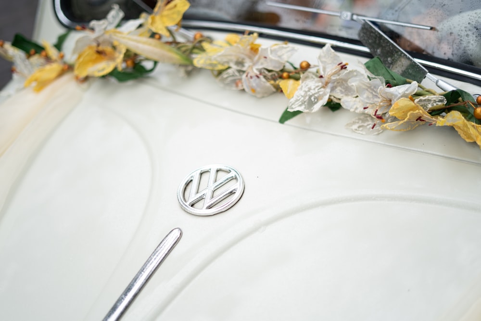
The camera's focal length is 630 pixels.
Prompt: How much distance lies between the chrome circular badge at x=210, y=190 and the yellow flower at x=229, y=53, point to point? Answer in a sentence.
Response: It's about 190 millimeters.

Prompt: Depth reading at the chrome circular badge at x=210, y=190? Tell me briefly.
Response: 766 millimeters, roughly.

Prompt: I need to know if the white flower at x=246, y=63 is closer than 2000 millimeters to the camera. Write 1 for yes and 0 for no.
Response: 1

Prompt: I'd like to know the distance between the white flower at x=246, y=63 and the flower petal at x=151, y=49. Tell me briefly.
Response: 145 millimeters

Prompt: How far off is the yellow flower at x=229, y=53 from whoever took this picture? Answer in a sentence.
Response: The camera is 832 millimeters from the yellow flower at x=229, y=53.

Prompt: What's the length of the vector from pixel x=34, y=212 to the green leaf at x=131, y=72? Tell me briefly.
Response: About 251 millimeters.

Prompt: please estimate depth for pixel x=170, y=252
Answer in a sentence.
Response: The depth is 737 millimeters.

